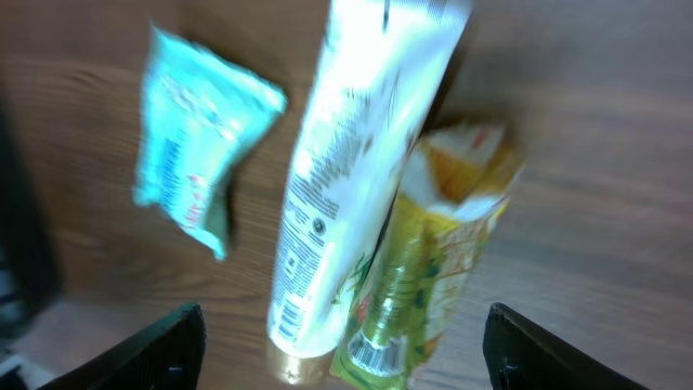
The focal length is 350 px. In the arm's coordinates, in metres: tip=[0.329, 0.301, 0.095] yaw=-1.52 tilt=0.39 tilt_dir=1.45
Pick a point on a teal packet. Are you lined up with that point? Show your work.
Teal packet: pixel (212, 107)
Spot straight below the gripper: (391, 240)
Offset right in the image ≈ -0.109 m
Offset up in the image ≈ 0.043 m
Image right, in the arm's axes = (cos(yaw), sin(yaw)) = (cos(-1.52), sin(-1.52)) = (0.051, -0.999)
Image up, in the arm's axes = (-sin(yaw), cos(yaw)) = (0.999, 0.051)
Move = offset right × image right + offset up × image up = -0.109 × (0.051, -0.999) + 0.043 × (0.999, 0.051) = (0.037, 0.111) m
Goal = tip + move = (0.329, 0.301) + (0.037, 0.111) = (0.366, 0.412) m
Distance to move = √(0.037² + 0.111²) = 0.117 m
Lined up (within 0.02 m)? 0.117 ≥ 0.02, so no
